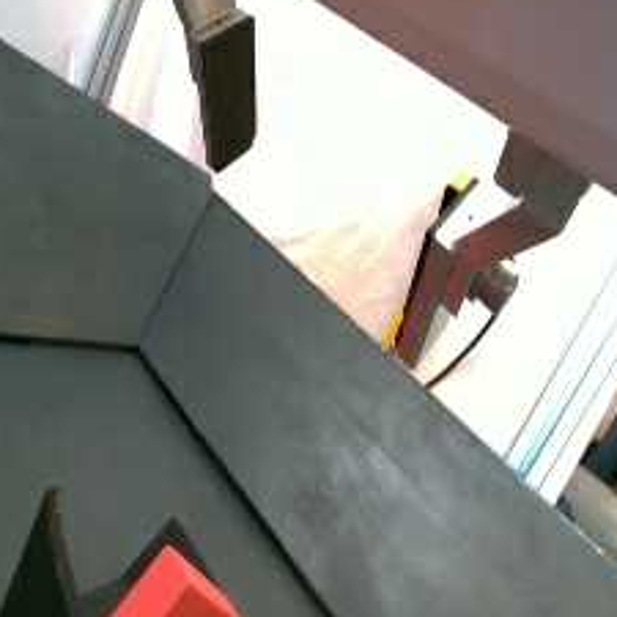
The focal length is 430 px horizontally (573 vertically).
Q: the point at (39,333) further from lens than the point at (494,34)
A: yes
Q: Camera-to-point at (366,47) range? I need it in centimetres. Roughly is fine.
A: 63 centimeters
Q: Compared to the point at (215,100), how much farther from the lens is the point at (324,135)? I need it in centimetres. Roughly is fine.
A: 50 centimeters
